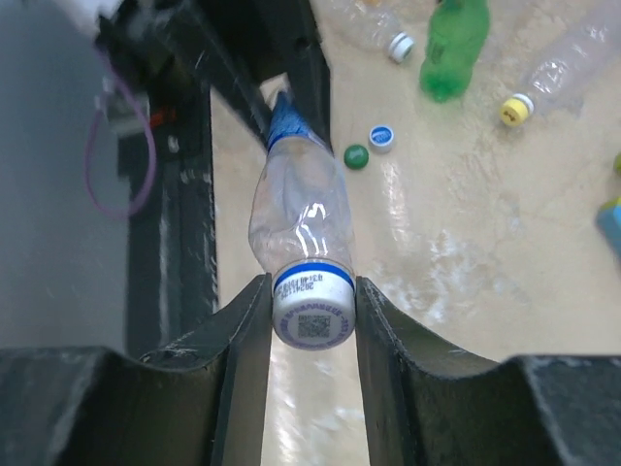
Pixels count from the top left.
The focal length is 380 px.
> After the yellow cap at (514, 111) and the white cap at (313, 317) trade places, the yellow cap at (514, 111) ends up on which side of where it started in the image, right or left?
left
> With a depth crop keeping only points farther than some threshold, which of the green cap at (356, 154) or the white cap at (313, 317) could be kept while the other is removed?
the green cap
> Which would a tape measure from the camera show a bigger reading for, the yellow cap at (514, 111) or the white cap at (313, 317)?
the yellow cap
> If every pixel's x were replaced by width minus x, which side would the yellow cap at (514, 111) land on, left or right?
left
> Trimming the picture strip by strip from its top, does the green cap at (356, 154) survive longer than the white cap at (313, 317)?
no
> If the image is revealed gradually from the bottom up, which of the white cap at (313, 317) or the green cap at (356, 154) appears last?
the green cap
